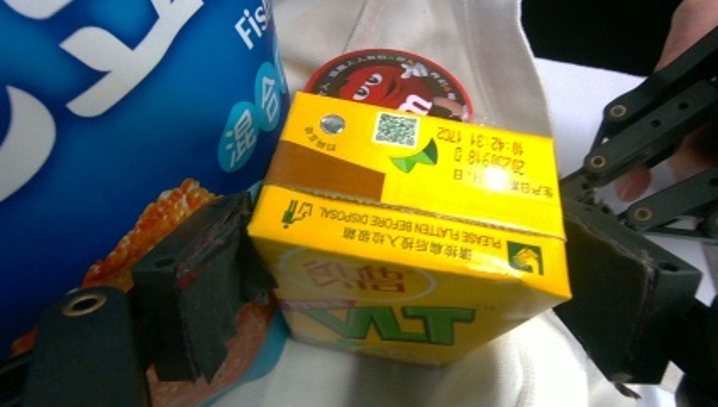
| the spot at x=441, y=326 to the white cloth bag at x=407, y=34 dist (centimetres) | 13.5 |
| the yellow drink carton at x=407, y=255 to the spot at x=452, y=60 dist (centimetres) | 12.9 |
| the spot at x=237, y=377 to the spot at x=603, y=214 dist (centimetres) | 11.7 |
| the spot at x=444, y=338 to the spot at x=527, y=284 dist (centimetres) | 4.3 |
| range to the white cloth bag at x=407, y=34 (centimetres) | 17.0 |
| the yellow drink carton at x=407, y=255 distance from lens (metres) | 0.071 |
